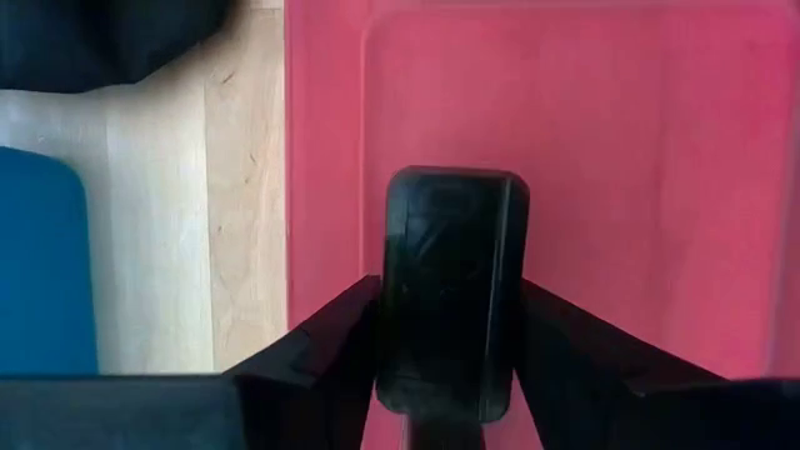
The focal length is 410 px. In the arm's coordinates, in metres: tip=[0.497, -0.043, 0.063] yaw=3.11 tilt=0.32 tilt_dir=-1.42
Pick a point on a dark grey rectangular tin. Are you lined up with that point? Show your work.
Dark grey rectangular tin: pixel (451, 290)
Going straight down, the gripper lands at: (440, 299)
Gap right in the image: about 0.002 m
Gap up in the image: about 0.006 m
Image right, in the arm's axes = (cos(yaw), sin(yaw)) = (cos(3.11), sin(3.11)) = (-1.000, 0.032)
Image up, in the arm's axes = (-sin(yaw), cos(yaw)) = (-0.032, -1.000)
Move = gap right * image right + gap up * image up = 0.002 * (-1.000, 0.032) + 0.006 * (-0.032, -1.000) = (-0.002, -0.006) m
Goal = tip + move = (0.497, -0.043) + (-0.002, -0.006) = (0.495, -0.049) m
Length of the move = sqrt((-0.002)^2 + (-0.006)^2) = 0.006 m
Lined up (within 0.02 m)? 0.006 < 0.02, so yes
